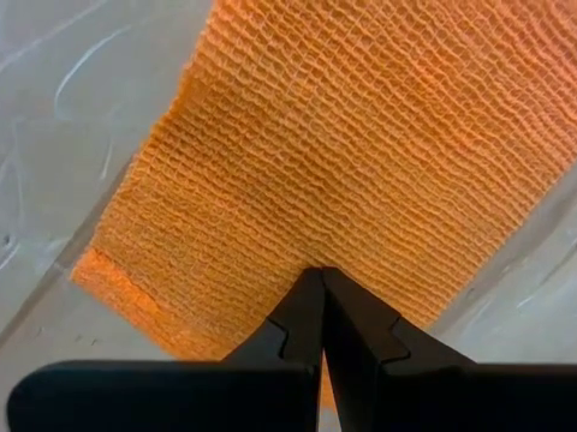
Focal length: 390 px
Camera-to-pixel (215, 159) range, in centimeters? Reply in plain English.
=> It's about 8.7 centimeters away.
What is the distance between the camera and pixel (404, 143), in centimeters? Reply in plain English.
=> That's 9.1 centimeters.
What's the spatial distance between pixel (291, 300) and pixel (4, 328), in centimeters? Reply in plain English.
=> That's roughly 7.7 centimeters.
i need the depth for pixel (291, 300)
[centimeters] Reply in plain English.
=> The camera is 8.1 centimeters from pixel (291, 300).
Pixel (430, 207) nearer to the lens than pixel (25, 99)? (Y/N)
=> N
